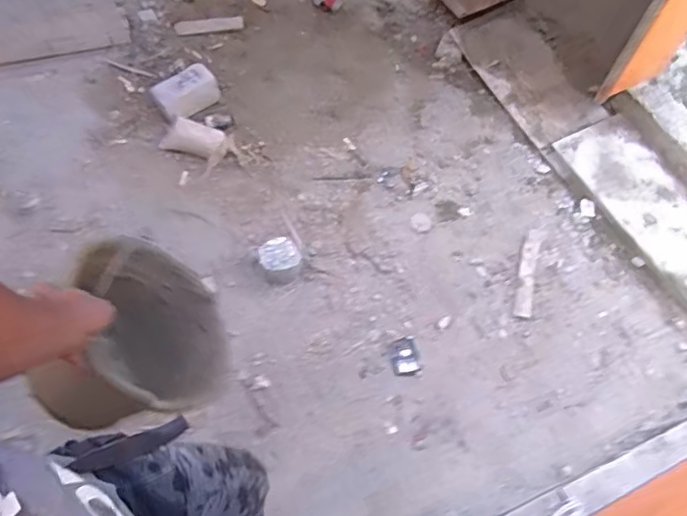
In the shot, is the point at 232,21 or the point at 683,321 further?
the point at 232,21

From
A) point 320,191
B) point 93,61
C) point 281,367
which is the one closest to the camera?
point 281,367

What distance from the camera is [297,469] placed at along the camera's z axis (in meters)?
1.390

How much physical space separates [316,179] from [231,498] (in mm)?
1181

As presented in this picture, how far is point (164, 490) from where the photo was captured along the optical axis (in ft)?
2.147

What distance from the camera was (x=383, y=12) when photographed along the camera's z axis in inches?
86.08

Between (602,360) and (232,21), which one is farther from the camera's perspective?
(232,21)

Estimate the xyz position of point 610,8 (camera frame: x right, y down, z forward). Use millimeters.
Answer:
(910, -848, 1896)

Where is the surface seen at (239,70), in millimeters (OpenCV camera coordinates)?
(-383, -686, 2042)

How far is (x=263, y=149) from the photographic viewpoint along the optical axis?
1847 millimetres

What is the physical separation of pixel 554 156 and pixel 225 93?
1.162m

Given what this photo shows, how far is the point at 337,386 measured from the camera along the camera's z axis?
149.9 cm

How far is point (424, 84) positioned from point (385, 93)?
16.3 centimetres

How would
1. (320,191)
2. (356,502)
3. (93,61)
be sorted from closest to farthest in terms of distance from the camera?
(356,502), (320,191), (93,61)

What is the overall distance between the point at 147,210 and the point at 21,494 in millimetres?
1479

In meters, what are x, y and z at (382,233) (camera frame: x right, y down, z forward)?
(0.120, -0.077, 1.726)

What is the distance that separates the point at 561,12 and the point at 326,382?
158.6cm

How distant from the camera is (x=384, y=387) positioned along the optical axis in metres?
1.496

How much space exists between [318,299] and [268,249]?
0.207 metres

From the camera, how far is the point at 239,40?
2.089 metres

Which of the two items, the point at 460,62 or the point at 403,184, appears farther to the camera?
the point at 460,62

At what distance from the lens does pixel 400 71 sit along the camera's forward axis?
6.639 feet

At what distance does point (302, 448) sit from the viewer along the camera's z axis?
4.634 feet
